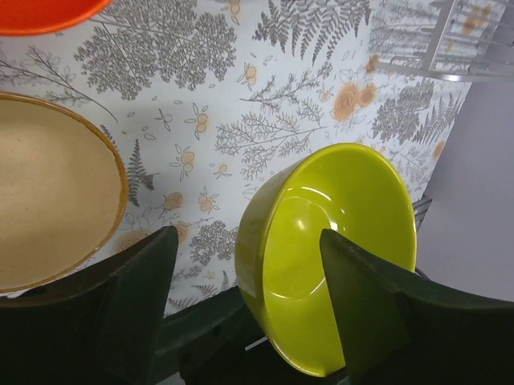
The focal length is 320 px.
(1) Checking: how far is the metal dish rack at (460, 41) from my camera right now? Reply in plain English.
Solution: From the viewpoint of this photo, the metal dish rack at (460, 41) is 47.7 cm away.
